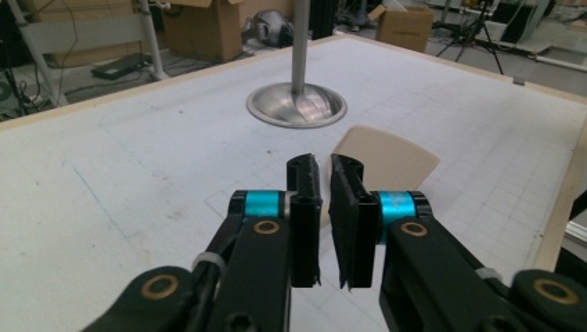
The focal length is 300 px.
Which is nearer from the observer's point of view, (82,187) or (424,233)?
(424,233)

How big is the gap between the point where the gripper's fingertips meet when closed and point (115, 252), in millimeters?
201

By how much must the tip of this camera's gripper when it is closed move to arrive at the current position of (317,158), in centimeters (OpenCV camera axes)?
(1.8, -1.6, 23.2)

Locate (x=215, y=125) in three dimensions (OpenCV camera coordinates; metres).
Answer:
(-0.102, -0.053, 0.392)

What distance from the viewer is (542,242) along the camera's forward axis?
261 millimetres

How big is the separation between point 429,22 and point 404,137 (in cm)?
262.4

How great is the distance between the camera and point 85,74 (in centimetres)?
209.5

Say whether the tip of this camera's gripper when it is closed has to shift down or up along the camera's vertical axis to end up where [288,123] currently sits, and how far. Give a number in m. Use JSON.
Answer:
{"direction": "up", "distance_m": 0.063}

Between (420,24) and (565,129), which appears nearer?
(565,129)

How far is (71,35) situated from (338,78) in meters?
1.76

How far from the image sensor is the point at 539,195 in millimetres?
311

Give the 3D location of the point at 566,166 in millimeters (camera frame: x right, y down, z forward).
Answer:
(326, 1, 356)

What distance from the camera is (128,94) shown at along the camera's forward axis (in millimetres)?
453

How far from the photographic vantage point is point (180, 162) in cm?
32.8

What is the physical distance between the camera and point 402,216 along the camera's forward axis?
0.262 feet

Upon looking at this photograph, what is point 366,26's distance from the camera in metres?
3.45

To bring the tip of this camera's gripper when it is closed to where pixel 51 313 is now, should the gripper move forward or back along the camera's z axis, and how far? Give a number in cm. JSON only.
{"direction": "forward", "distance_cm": 8.2}

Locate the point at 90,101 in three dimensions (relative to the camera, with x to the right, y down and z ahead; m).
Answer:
(-0.292, -0.093, 0.429)

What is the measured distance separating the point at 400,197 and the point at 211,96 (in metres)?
0.42

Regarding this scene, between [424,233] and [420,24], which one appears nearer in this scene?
[424,233]

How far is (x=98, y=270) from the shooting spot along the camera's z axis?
221 mm

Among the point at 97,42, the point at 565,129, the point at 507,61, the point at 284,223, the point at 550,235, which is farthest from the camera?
the point at 507,61

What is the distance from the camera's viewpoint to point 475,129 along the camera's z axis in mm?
417

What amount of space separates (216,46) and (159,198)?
226.9 cm

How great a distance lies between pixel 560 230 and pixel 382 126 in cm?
21.5

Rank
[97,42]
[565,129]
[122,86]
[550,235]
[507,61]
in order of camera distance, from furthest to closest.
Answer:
[507,61], [122,86], [97,42], [565,129], [550,235]

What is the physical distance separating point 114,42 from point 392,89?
73.20 inches
